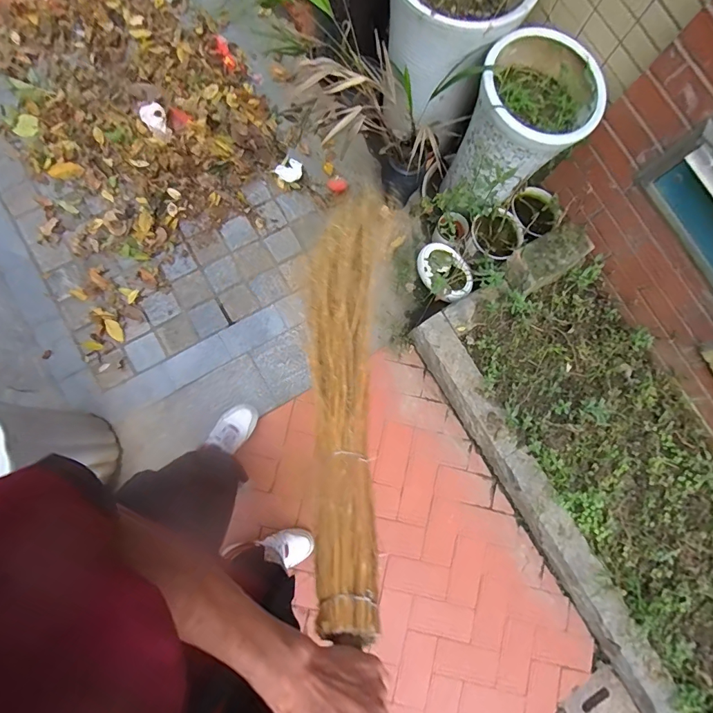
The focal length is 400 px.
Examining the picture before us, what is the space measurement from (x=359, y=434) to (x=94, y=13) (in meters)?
1.922

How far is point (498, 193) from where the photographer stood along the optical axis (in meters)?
1.138

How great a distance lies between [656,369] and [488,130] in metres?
0.858

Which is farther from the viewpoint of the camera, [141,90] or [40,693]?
[141,90]

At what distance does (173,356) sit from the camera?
126.6 cm

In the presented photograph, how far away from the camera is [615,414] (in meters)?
1.196

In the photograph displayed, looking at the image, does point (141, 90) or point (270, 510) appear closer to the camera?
point (270, 510)

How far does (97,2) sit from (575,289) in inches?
79.59

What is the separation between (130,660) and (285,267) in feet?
3.998

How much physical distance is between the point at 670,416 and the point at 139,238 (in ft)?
5.769

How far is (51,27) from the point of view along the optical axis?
1.459 m

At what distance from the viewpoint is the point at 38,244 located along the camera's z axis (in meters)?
1.313

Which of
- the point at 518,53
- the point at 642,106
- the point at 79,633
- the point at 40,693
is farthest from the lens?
the point at 518,53

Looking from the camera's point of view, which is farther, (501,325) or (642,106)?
(501,325)

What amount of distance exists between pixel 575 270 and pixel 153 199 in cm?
138.1

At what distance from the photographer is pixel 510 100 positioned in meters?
1.014

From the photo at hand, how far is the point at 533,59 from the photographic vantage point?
104.8 centimetres

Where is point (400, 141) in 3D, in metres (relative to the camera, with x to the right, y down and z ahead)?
(0.132, -0.645, 1.194)

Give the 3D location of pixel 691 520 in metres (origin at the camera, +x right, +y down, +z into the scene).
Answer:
(0.980, 0.480, 1.162)

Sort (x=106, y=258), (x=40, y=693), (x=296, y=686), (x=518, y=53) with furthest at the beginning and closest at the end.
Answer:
(x=106, y=258)
(x=518, y=53)
(x=296, y=686)
(x=40, y=693)

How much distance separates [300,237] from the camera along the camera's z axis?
1.374 m

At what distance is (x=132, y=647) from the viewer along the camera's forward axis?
0.246 meters

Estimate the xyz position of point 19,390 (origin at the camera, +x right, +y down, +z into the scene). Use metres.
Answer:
(-1.029, 0.102, 1.212)
